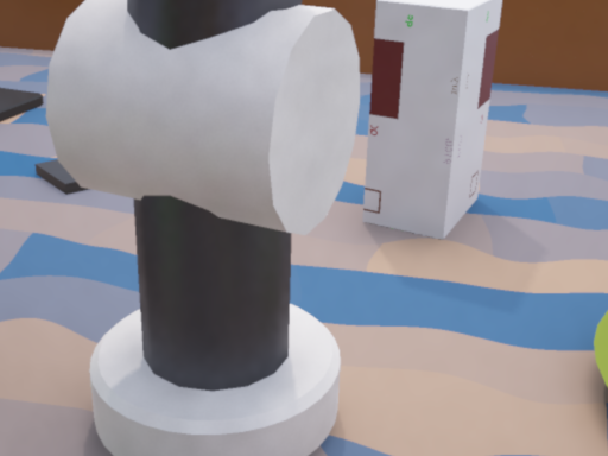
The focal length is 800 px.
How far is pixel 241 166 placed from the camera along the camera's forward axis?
287 millimetres

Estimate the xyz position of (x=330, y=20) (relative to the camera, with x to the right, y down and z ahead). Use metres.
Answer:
(0.010, -0.079, 0.306)

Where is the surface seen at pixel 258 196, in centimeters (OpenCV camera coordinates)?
(-1.7, -1.1, 29.2)

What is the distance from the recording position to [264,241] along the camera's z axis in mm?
333

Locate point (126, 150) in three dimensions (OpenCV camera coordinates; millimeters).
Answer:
(-68, -30, 307)

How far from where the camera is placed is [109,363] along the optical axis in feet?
1.21

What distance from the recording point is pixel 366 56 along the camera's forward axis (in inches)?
40.48

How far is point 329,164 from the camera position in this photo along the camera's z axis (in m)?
0.34

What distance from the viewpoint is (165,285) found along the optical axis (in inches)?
13.28

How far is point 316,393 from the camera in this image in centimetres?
35.6

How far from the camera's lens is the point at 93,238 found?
1.869 feet

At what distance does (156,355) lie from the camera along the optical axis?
357mm
